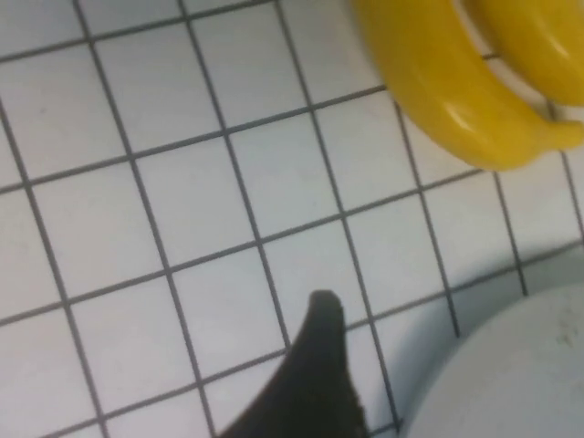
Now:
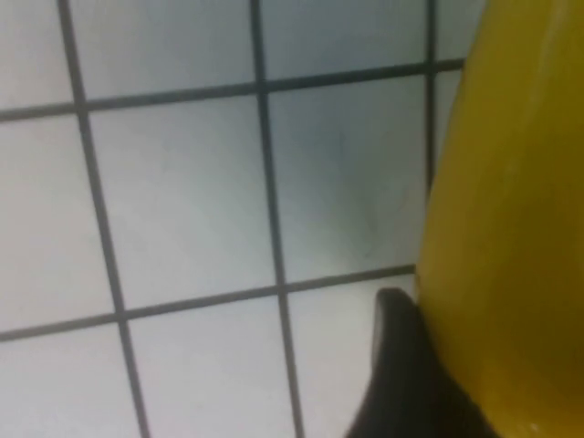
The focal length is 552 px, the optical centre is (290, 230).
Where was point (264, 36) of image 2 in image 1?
out of view
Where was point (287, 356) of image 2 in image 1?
[293, 53]
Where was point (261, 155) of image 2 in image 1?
out of view
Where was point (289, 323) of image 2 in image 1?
[291, 30]
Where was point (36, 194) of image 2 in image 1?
out of view
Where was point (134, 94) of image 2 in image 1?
out of view
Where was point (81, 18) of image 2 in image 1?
out of view
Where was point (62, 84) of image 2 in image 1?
out of view
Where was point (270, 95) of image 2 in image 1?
out of view
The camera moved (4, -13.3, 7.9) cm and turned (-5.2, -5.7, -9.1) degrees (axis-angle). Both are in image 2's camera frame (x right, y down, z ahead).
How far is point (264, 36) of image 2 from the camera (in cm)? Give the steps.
Same point in image 1: out of view, so can't triangulate
Estimated depth ≈ 13.8 cm
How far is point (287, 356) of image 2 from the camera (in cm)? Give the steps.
Same point in image 1: (293, 53)
Lens distortion: small
Corrected for the turn = (293, 53) rotated by (5.2, 5.7, 9.1) degrees = (382, 2)
Parallax in y = 2 - 356 = -354 px
Pixels from centre = 2 - 230 = -228 px
Depth = (focal length · move down - pixels from centre · move ahead) / parallax = (552 · (-13.3) - (-228) · 7.9) / (-354) = (-7341.6 - (-1801.2)) / (-354) = -5540.4 / (-354) = 15.7 cm
